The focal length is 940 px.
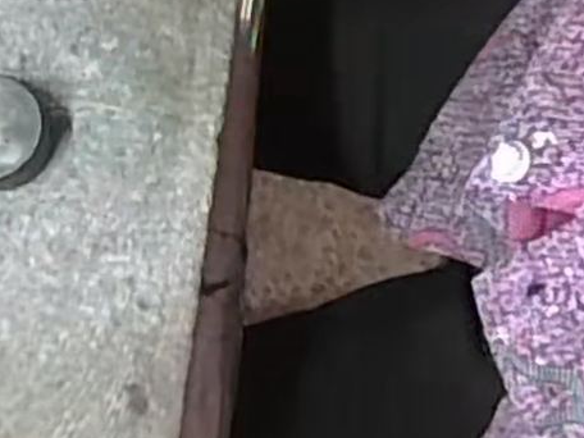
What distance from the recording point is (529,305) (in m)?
0.315

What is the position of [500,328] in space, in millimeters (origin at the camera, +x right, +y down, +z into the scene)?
(68, 36, 327)

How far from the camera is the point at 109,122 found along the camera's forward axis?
1.107 ft

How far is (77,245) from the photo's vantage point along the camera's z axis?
33.0 cm

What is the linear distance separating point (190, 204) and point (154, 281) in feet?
0.099

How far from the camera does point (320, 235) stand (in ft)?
3.136

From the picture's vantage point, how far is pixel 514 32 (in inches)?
15.53

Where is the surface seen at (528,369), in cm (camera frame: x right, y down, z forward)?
(7.6, 4.8, 32.2)

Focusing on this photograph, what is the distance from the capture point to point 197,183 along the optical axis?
1.100 feet

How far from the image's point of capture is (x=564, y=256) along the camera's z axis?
0.974 feet

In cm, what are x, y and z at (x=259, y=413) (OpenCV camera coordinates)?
(-1.8, 9.6, 47.8)

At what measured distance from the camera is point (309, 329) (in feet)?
1.666

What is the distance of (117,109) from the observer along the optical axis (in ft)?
1.111
